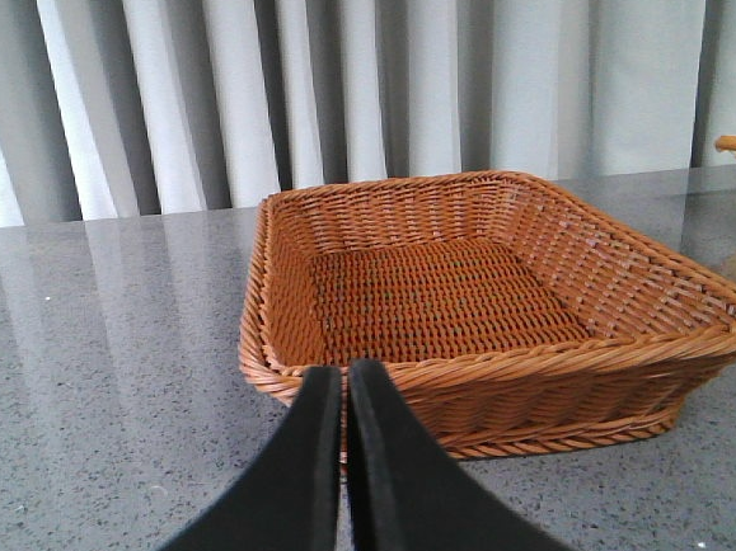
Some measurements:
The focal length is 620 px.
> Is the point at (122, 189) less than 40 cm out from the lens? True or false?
false
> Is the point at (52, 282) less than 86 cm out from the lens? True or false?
true
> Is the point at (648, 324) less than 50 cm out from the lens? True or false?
true
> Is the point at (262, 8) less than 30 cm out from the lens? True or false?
false
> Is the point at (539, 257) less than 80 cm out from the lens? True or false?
true
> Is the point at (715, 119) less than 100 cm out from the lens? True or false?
true
